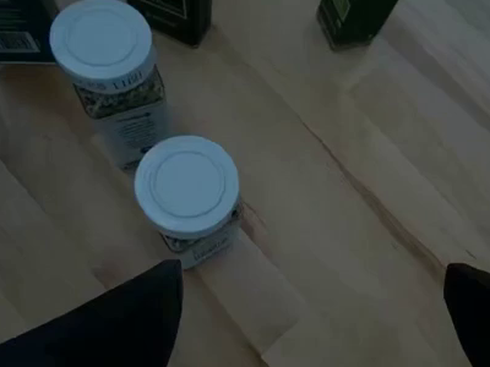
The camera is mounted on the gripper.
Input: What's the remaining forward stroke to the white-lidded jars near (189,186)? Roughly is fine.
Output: 7 centimetres
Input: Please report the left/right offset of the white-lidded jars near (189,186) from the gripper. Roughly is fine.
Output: Left: 5 centimetres
